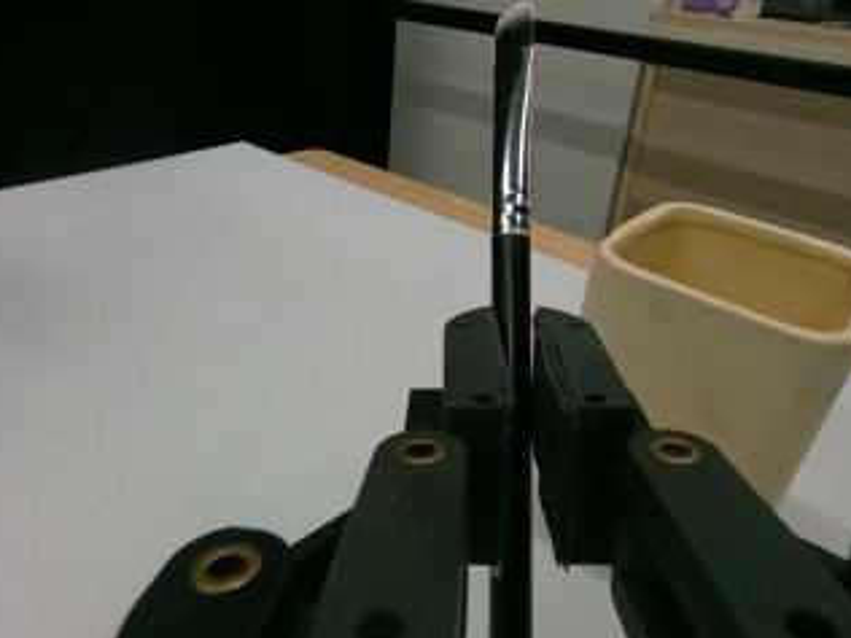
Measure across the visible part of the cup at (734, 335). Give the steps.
Actual size ≈ 7.9 cm
Endpoints: (595, 261), (839, 392)
Apparent size = √((839 - 595)² + (392 - 261)²) = 277 px
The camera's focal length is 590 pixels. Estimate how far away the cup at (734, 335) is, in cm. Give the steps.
Depth = focal length × actual size / apparent size = 590 × 7.9 / 277 = 16.8 cm
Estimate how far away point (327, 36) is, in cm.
139.4
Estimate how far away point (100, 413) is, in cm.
25.9
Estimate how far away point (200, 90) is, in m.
1.235
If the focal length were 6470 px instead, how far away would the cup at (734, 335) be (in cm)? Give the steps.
Depth = focal length × actual size / apparent size = 6470 × 7.9 / 277 = 184.5 cm
